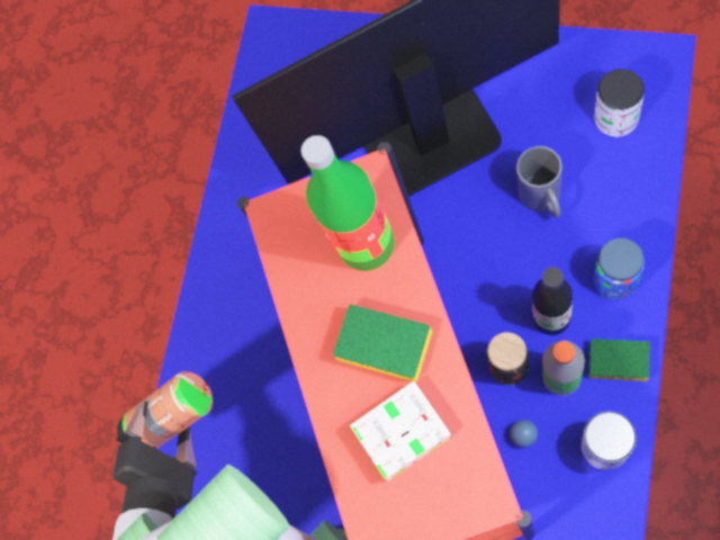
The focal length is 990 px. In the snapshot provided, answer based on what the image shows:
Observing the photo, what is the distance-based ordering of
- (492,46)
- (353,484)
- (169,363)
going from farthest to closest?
(169,363), (492,46), (353,484)

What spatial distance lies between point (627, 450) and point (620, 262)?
0.921 ft

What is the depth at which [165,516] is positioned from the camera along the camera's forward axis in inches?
49.99

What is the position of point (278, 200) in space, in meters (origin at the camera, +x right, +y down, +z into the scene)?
(-0.110, -0.093, 1.333)

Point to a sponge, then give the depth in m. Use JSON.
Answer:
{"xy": [383, 342], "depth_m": 1.220}

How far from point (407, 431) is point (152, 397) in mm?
416

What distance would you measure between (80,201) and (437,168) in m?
1.480

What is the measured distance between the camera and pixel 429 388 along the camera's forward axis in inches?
48.02

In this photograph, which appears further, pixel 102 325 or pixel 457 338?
pixel 102 325

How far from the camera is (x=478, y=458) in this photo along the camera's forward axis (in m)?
1.184

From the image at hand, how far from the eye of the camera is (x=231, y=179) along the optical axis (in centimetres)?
178.9

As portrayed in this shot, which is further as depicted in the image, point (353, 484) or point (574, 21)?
point (574, 21)

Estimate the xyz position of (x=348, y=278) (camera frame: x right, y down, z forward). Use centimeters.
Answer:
(-1.5, 1.1, 128.2)

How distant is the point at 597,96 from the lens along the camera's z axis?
1604mm

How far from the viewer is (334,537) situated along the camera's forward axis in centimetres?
138.3

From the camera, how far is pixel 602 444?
4.690 ft

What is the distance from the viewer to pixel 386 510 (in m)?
1.185

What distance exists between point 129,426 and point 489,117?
814 millimetres

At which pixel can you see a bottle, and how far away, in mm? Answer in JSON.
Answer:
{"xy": [347, 207], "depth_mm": 1091}

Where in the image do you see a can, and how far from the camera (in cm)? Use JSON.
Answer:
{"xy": [619, 101], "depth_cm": 158.3}
